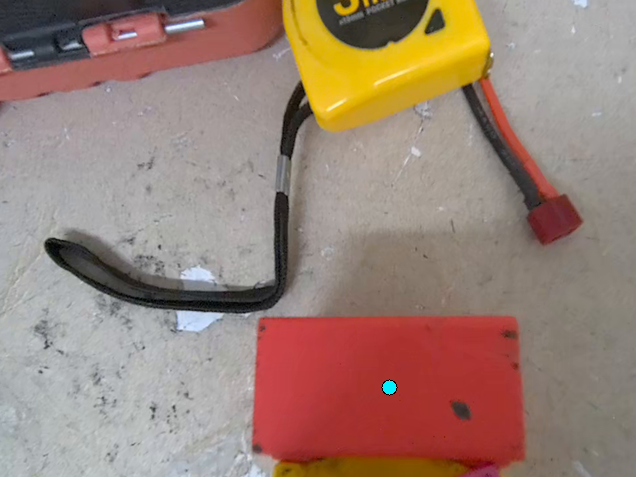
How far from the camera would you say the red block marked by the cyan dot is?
9.8 cm.

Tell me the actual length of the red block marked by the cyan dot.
5.9 cm.

